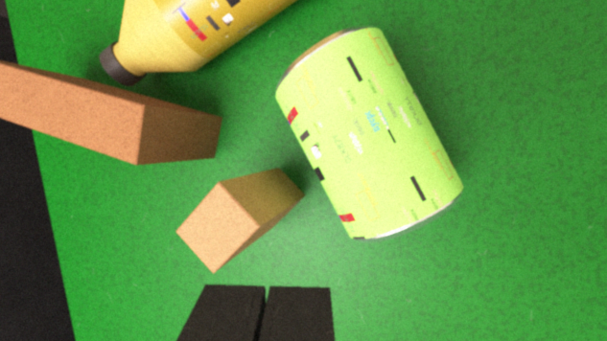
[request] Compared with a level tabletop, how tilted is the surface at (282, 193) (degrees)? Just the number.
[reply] 90
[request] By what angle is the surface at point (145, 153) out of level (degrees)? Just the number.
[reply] 90
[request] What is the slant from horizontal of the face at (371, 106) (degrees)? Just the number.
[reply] 18
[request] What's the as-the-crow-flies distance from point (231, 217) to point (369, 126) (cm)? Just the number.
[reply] 8.5
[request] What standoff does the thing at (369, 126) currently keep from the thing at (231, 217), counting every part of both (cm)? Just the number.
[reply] 2.7
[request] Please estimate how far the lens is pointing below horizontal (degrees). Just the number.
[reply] 74
